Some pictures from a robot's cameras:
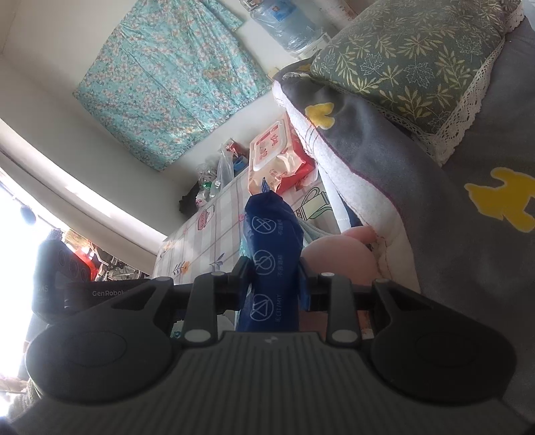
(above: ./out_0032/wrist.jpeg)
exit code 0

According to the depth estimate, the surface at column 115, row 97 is 6 ft from the camera.
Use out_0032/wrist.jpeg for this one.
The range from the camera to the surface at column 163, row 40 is 5 ft.
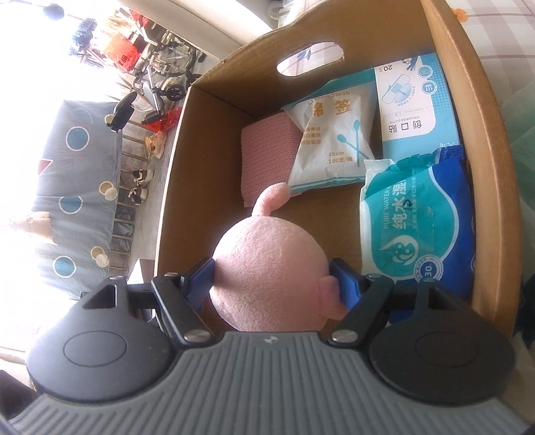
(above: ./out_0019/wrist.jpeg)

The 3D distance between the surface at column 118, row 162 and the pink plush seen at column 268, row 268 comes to 8 ft.
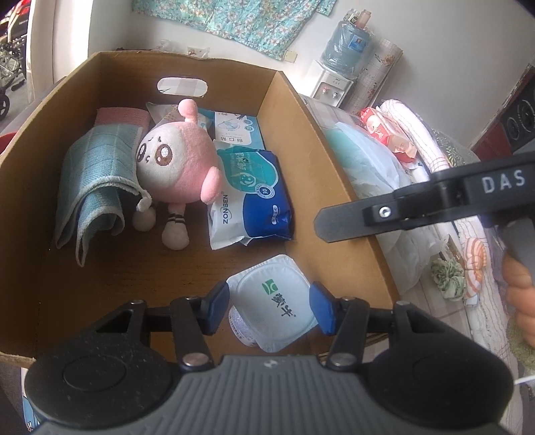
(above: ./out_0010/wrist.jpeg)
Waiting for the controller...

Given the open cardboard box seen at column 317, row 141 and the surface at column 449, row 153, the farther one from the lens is the surface at column 449, row 153.
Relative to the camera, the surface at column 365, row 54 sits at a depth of 5 ft.
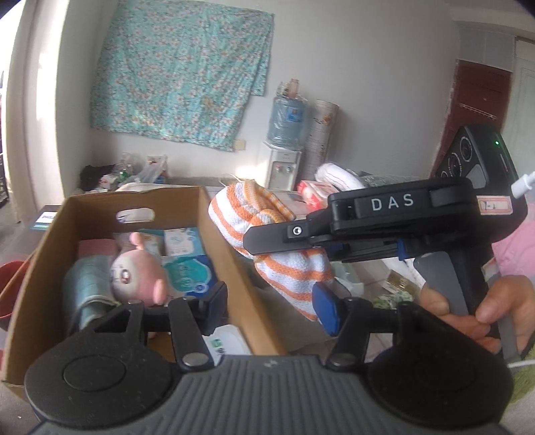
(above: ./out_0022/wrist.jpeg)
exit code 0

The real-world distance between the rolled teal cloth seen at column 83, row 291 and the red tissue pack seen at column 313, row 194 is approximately 2 ft.
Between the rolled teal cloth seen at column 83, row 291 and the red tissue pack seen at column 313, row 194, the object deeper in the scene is the red tissue pack.
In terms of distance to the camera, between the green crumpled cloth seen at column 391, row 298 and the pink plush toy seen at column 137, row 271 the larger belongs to the green crumpled cloth.
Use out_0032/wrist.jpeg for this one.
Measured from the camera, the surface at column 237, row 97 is 6 ft away.
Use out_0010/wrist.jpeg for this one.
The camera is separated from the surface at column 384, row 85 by 5 ft.
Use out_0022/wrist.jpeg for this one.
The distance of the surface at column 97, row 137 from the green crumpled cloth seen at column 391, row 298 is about 7 ft.
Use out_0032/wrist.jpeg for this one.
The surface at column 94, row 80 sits 5 ft from the camera.
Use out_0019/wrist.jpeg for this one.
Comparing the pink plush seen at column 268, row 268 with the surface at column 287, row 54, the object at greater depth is the surface at column 287, row 54.
